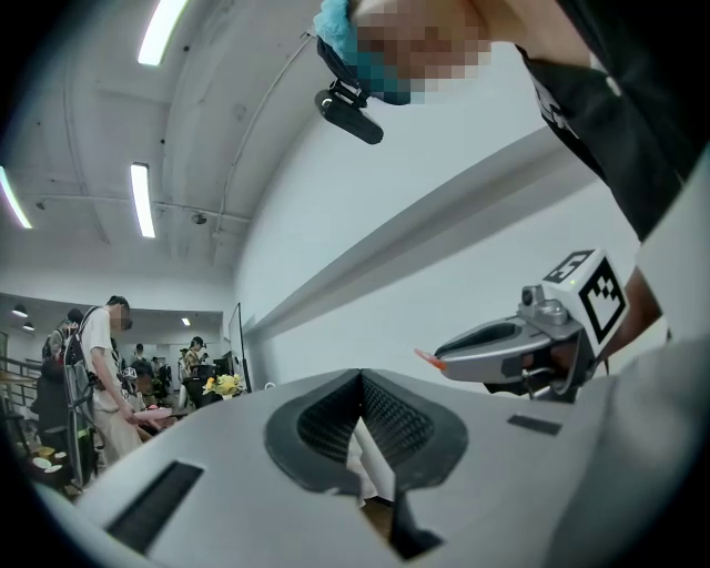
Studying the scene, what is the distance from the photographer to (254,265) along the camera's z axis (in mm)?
1707

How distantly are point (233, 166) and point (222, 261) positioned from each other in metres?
2.215

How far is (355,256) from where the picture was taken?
0.742 meters

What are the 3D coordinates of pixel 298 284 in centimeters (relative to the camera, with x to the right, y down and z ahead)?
(-33.1, -0.4, 92.5)

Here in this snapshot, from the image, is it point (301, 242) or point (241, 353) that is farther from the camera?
point (241, 353)

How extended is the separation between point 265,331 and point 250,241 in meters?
1.222

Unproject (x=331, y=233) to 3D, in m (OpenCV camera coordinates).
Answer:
(-0.121, -0.243, 0.757)

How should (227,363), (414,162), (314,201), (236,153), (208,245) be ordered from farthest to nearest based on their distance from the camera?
(227,363) > (208,245) > (236,153) > (314,201) > (414,162)

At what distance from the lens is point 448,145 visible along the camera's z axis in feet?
1.320

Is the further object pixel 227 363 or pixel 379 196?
pixel 227 363

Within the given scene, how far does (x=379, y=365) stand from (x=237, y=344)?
5.312 ft

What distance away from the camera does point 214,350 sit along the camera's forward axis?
16.291 feet

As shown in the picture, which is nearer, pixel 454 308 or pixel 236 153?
pixel 454 308

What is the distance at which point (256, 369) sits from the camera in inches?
83.63

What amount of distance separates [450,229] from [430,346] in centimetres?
44.1

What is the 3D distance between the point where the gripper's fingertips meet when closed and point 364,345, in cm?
72.1

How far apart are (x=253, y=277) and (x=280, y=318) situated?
64.2cm

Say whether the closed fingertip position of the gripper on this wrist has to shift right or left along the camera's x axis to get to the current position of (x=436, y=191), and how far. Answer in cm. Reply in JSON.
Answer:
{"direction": "right", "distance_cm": 23.6}

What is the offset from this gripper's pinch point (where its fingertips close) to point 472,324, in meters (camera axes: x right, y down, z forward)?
(0.374, 0.077, 0.376)

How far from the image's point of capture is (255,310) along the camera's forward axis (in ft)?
5.110

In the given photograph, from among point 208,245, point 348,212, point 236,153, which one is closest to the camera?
point 348,212

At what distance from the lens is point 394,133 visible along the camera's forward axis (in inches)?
21.72

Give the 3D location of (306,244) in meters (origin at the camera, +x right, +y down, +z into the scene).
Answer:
(-0.284, -0.231, 0.909)

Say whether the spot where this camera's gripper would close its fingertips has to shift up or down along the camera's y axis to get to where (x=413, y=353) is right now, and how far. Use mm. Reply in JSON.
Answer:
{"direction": "down", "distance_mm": 217}

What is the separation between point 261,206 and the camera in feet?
5.891

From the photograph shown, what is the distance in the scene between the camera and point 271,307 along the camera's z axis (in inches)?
48.38

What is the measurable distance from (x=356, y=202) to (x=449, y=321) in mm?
589
